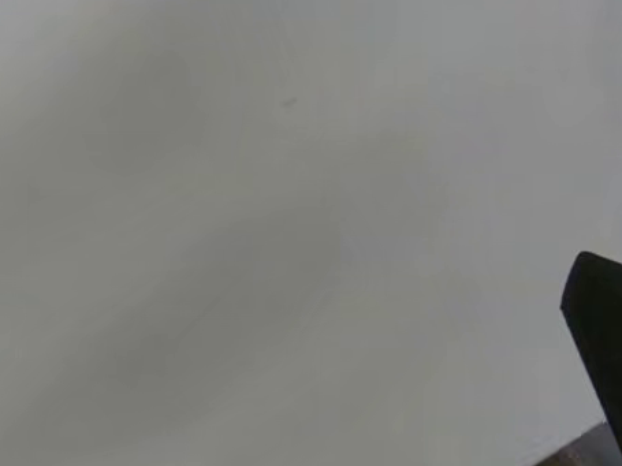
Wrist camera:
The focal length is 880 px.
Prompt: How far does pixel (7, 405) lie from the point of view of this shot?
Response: 32.1cm, roughly.

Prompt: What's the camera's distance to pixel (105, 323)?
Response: I'd estimate 31.7cm.

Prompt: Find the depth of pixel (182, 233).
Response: 31.0cm.

